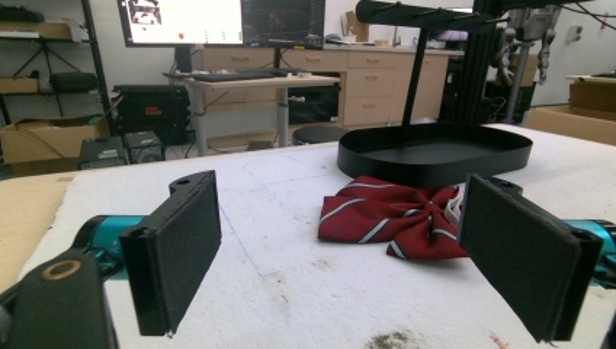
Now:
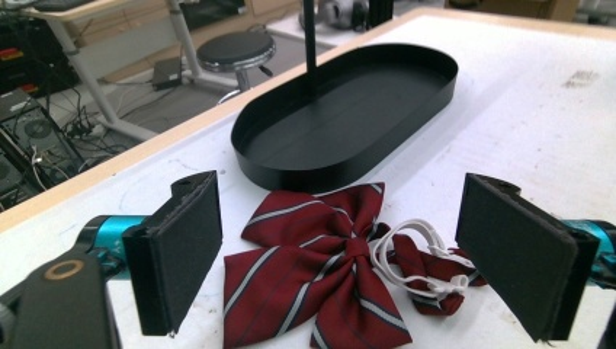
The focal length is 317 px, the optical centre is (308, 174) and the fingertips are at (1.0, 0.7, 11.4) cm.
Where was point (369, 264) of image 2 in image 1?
[442, 216]
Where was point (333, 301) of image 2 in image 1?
[409, 231]
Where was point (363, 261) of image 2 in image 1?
[438, 213]
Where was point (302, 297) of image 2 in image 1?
[384, 224]
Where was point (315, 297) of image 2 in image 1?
[394, 227]
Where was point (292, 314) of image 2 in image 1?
[374, 231]
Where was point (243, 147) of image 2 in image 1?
[348, 147]
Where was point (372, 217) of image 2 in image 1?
[448, 198]
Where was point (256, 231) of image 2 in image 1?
[348, 191]
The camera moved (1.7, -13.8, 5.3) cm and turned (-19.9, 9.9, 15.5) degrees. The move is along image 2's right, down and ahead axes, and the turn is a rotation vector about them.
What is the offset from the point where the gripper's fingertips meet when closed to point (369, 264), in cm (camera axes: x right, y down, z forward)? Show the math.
Same point in image 1: (442, 216)
Lens distortion: small
Without the rotation = (442, 216) rotated by (19.9, -9.9, -15.5) degrees = (376, 77)
Disparity in y = 77 − 264 = -187 px
Pixels from centre = 77 − 174 = -97 px
Depth = (focal length × move down − pixels from centre × move ahead) / disparity = (317 × (-13.8) − (-97) × 5.3) / (-187) = (-4374.6 − (-514.1)) / (-187) = -3860.5 / (-187) = 20.6 cm
Right of the camera = (x − centre x) × depth / focal length = (369 − 308) × 20.6 / 317 = 4.0 cm
Down from the camera = (y − centre y) × depth / focal length = (264 − 174) × 20.6 / 317 = 5.8 cm
Offset = (right, down, depth) − fingertips = (4.0, 5.8, 20.6) − (1.0, 0.7, 11.4) = (3.0, 5.1, 9.2) cm
Would the fingertips close on that exact spot? no
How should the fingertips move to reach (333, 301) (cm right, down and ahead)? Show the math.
Same point in image 1: (409, 231)
Lens distortion: small
Without the rotation = (409, 231) rotated by (19.9, -9.9, -15.5) degrees = (349, 100)
Disparity in y = 100 − 301 = -201 px
Pixels from centre = 100 − 174 = -74 px
Depth = (focal length × move down − pixels from centre × move ahead) / disparity = (317 × (-13.8) − (-74) × 5.3) / (-201) = (-4374.6 − (-392.2)) / (-201) = -3982.4 / (-201) = 19.8 cm
Right of the camera = (x − centre x) × depth / focal length = (333 − 308) × 19.8 / 317 = 1.6 cm
Down from the camera = (y − centre y) × depth / focal length = (301 − 174) × 19.8 / 317 = 7.9 cm
Offset = (right, down, depth) − fingertips = (1.6, 7.9, 19.8) − (1.0, 0.7, 11.4) = (0.6, 7.2, 8.4) cm
Would the fingertips close on that exact spot? no
